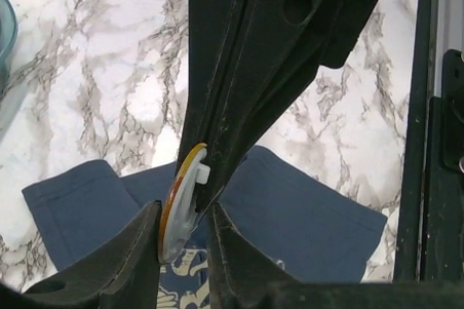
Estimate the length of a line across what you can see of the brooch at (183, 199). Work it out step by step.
Physical size ≈ 4.2 cm
Opposite edges: (170, 262), (195, 146)
Size in pixels = sqrt((195 - 170)^2 + (262 - 146)^2) = 119 px
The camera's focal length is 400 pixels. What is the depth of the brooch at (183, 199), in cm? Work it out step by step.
Distance = focal length * physical size / size in pixels = 400 * 4.2 / 119 = 14.1 cm
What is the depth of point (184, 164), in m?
0.130
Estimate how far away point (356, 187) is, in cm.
48.6
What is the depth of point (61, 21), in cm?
52.3
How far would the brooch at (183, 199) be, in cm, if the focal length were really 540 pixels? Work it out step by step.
Distance = focal length * physical size / size in pixels = 540 * 4.2 / 119 = 19.1 cm
